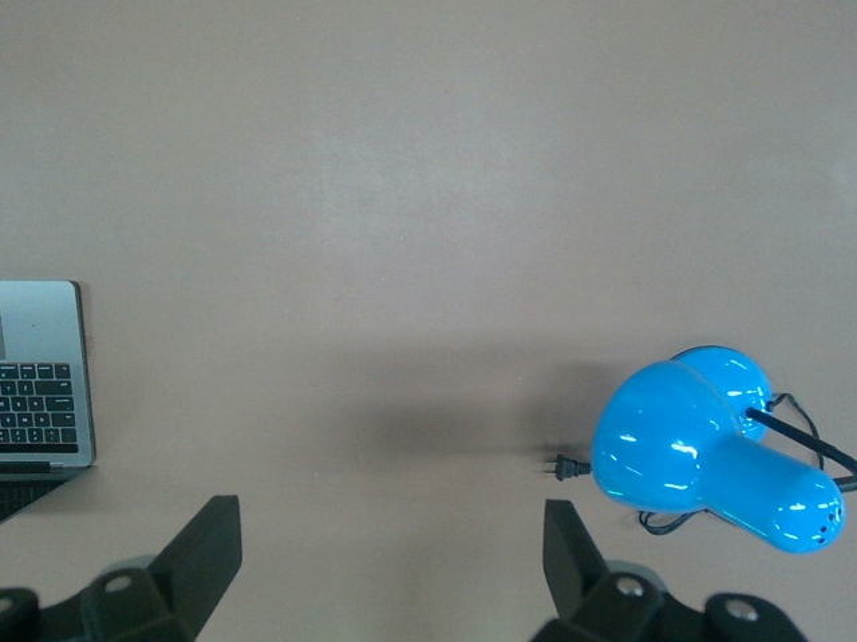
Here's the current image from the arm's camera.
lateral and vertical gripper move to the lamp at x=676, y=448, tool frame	177 mm right and 45 mm down.
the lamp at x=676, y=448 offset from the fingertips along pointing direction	176 mm.
